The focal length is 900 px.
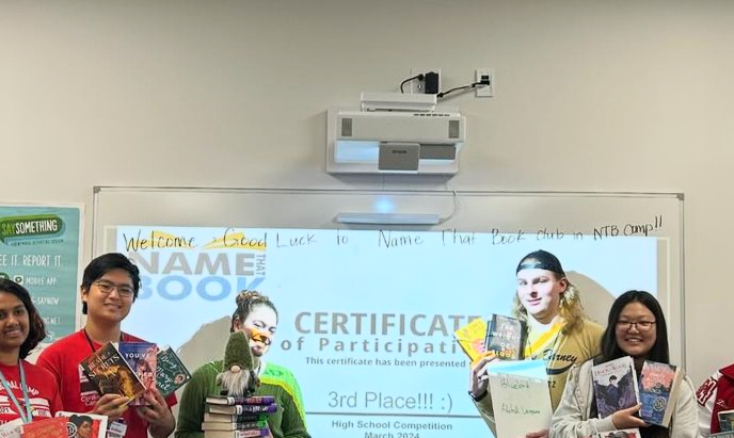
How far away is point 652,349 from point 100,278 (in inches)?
77.2

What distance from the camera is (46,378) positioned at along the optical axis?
2955mm

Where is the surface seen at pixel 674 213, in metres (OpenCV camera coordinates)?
(1.34, -0.02, 3.92)

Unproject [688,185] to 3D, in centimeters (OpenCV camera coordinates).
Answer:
(141, -14, 395)

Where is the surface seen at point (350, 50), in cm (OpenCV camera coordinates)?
(-7, -75, 404)

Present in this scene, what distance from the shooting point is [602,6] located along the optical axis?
4.08 metres

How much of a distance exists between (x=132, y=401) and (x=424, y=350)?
131 centimetres

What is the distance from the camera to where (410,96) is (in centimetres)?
382

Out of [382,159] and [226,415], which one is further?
[382,159]

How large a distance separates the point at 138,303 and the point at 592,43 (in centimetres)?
231

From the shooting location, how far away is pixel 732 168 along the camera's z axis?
13.0ft

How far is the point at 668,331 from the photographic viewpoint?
150 inches

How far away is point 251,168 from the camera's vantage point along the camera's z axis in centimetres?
395

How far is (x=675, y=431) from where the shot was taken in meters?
3.02

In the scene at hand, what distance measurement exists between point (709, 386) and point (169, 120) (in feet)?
8.20

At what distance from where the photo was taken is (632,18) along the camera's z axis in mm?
4077

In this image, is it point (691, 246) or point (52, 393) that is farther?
point (691, 246)

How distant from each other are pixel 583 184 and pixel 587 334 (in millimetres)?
727

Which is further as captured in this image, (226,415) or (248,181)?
(248,181)

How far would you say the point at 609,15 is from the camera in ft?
13.4

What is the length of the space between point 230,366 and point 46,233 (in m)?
1.22
